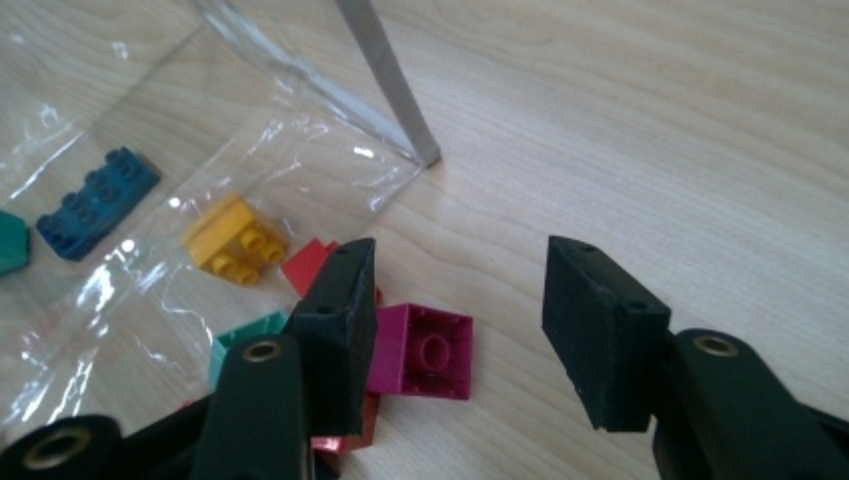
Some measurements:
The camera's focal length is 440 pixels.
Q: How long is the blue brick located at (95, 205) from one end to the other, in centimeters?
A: 6.4
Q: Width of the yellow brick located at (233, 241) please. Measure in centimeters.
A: 3.2
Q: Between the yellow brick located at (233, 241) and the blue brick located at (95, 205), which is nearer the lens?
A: yellow brick
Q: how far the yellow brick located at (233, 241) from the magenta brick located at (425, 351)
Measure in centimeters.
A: 9.2
